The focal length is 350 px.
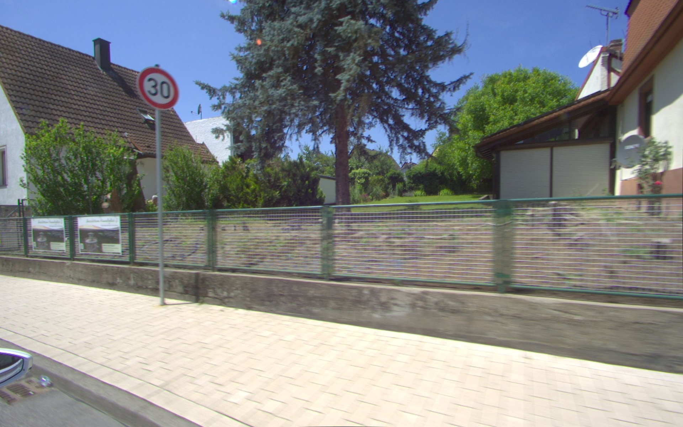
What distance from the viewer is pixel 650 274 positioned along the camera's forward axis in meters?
3.06

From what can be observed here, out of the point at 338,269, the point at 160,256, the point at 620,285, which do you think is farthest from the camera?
the point at 160,256

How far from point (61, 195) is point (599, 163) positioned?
59.4 ft

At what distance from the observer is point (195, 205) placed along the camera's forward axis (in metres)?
13.5

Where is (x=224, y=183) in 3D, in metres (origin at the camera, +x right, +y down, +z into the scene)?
(-4.72, -1.42, 14.00)

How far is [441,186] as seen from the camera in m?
34.7

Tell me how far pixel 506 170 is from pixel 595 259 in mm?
11820

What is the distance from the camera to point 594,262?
12.5 feet

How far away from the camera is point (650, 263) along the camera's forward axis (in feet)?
9.89

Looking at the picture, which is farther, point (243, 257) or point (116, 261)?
point (116, 261)

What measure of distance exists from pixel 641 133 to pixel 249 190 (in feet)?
43.1

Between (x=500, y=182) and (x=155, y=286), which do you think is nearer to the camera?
(x=155, y=286)

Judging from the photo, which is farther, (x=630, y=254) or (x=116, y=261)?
(x=116, y=261)

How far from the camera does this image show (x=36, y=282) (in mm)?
7352

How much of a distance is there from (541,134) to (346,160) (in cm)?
854

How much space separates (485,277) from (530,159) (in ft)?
40.8

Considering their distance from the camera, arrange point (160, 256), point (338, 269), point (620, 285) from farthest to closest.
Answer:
point (160, 256)
point (338, 269)
point (620, 285)

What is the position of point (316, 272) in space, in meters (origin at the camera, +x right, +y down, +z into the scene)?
(-0.34, 0.66, 4.61)

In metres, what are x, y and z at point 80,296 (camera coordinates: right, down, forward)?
(-4.50, 1.26, 6.02)

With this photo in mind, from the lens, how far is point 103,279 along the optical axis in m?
6.58

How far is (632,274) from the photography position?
11.2ft

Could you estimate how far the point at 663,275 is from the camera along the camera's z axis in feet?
10.3

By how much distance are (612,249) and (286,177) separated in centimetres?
1444
